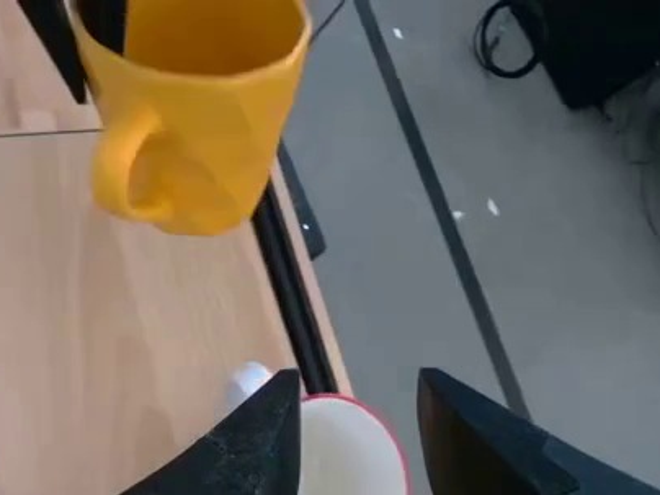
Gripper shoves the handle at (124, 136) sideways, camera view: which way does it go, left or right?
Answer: left
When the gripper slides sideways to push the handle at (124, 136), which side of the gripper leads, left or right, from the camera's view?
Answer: left
